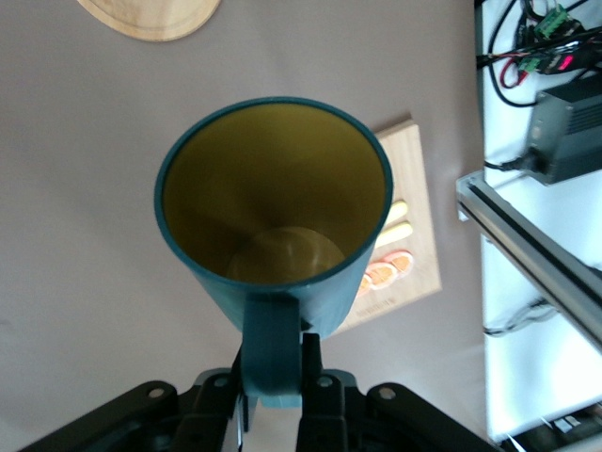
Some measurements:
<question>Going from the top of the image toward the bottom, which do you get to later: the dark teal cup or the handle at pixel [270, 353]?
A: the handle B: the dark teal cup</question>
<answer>A</answer>
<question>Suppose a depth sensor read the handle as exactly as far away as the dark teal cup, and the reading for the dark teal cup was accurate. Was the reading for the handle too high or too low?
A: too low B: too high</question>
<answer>B</answer>
